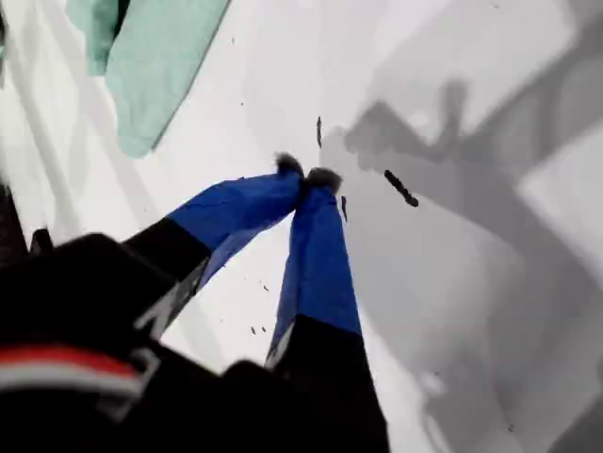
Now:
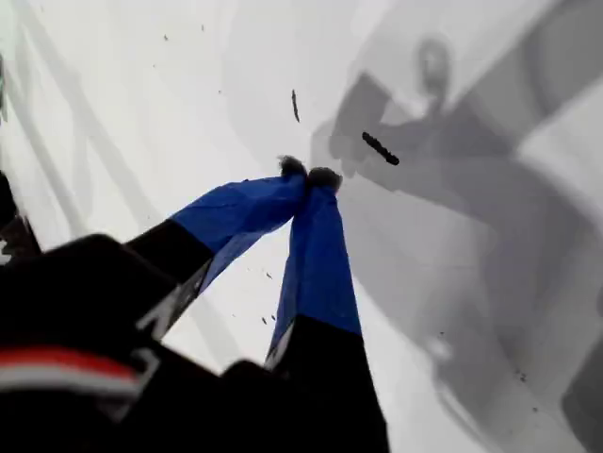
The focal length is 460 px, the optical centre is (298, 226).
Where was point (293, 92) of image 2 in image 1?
[319, 118]
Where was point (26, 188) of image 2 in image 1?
[14, 158]
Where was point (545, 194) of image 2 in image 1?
[561, 262]
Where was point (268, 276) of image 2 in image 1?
[266, 288]
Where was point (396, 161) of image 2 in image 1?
[415, 203]
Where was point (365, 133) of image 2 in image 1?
[387, 171]
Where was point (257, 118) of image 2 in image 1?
[278, 136]
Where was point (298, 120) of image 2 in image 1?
[319, 145]
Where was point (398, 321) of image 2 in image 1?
[394, 355]
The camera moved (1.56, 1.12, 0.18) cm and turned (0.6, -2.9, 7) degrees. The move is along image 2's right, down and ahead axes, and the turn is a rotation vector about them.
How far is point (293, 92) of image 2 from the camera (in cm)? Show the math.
Same point in image 1: (319, 118)
Lens distortion: small
Without the rotation = (319, 118) rotated by (-0.6, 2.9, -7) degrees = (329, 120)
Shift in x = 329 − 293 = 36 px
Pixels from centre = 329 − 298 = 31 px
Depth = (focal length × move right − pixels from centre × move ahead) / shift = (460 × 1.56 − 31 × 0.18) / 36 = (717.6 − 5.58) / 36 = 712.02 / 36 = 19.8 cm
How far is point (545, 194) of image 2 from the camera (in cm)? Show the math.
Same point in image 1: (561, 262)
Lens distortion: small
Without the rotation = (561, 262) rotated by (-0.6, 2.9, -7) degrees = (596, 233)
Shift in x = 596 − 545 = 51 px
Pixels from centre = 596 − 298 = 298 px
Depth = (focal length × move right − pixels from centre × move ahead) / shift = (460 × 1.56 − 298 × 0.18) / 51 = (717.6 − 53.64) / 51 = 663.96 / 51 = 13.0 cm
